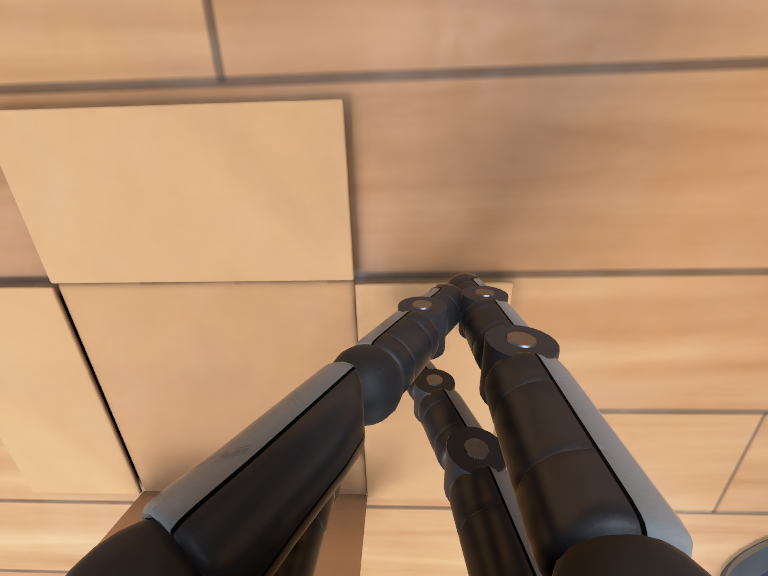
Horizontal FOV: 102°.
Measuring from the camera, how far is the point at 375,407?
0.069m

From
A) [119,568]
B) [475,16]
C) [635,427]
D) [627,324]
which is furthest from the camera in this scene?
[635,427]

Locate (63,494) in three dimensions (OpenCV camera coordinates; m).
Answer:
(-0.270, 0.174, 0.261)

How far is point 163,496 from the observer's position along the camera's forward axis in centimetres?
4.2

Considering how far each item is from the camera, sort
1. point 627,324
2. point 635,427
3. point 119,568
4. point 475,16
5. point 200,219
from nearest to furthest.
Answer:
point 119,568, point 475,16, point 200,219, point 627,324, point 635,427

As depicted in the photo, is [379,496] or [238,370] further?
[379,496]

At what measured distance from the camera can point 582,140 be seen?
15.4 cm

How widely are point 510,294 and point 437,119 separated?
10.1 centimetres

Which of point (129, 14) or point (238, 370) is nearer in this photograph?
point (129, 14)

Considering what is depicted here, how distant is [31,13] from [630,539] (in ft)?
0.883

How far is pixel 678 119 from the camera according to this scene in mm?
150

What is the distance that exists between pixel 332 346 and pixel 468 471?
12.3 centimetres

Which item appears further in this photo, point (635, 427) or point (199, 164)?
point (635, 427)

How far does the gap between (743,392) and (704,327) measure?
63 mm

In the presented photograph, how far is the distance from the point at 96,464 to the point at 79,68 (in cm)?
26.4

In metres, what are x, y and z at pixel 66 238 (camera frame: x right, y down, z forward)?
(-0.176, -0.027, 0.172)

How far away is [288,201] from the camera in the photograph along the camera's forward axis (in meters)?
0.161

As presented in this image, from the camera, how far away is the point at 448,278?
0.182m

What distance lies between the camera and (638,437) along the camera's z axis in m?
0.220

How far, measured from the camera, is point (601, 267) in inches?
6.97

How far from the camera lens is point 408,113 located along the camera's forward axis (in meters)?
0.153

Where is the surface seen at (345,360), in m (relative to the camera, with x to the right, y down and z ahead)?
(-0.009, 0.017, 0.073)

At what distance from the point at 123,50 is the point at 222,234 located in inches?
3.68
